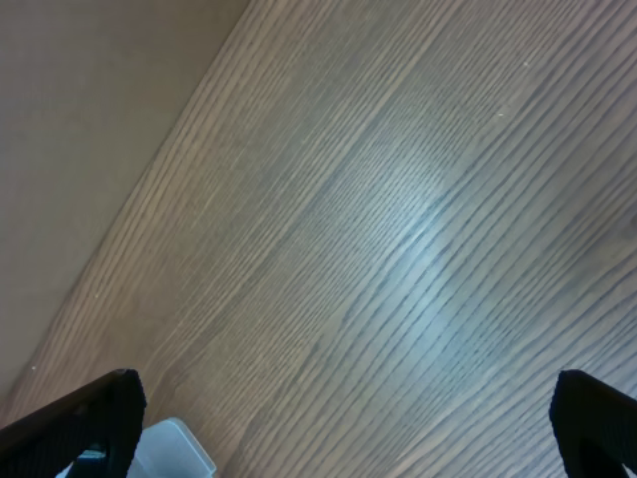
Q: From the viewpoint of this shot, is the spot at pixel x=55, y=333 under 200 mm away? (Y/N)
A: N
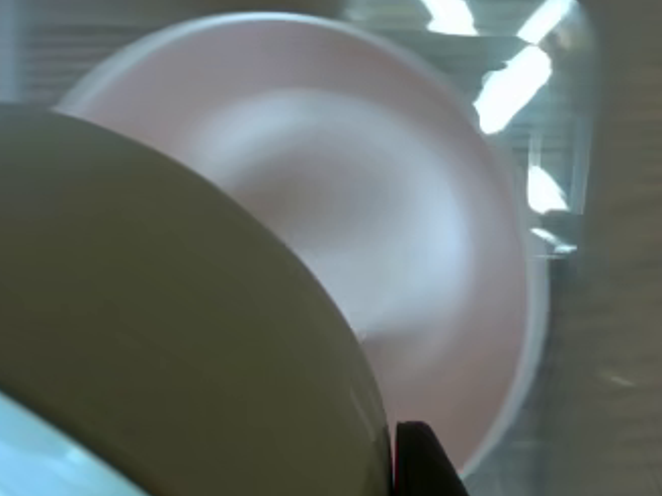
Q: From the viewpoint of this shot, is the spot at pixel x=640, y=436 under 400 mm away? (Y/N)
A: Y
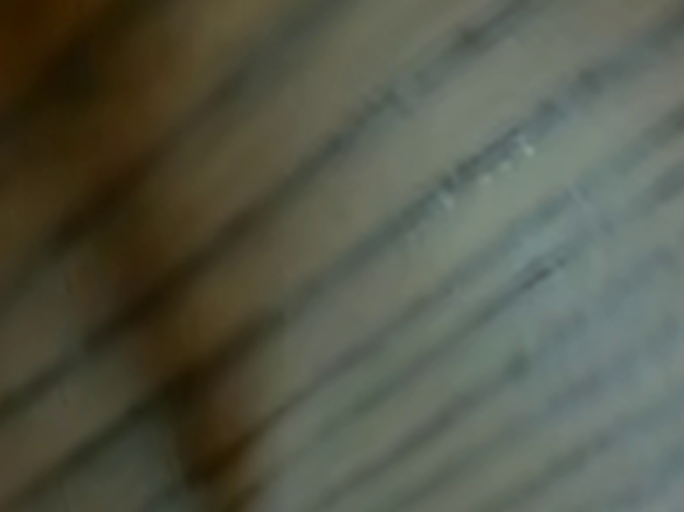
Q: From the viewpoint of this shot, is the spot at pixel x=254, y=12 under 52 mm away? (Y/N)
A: N
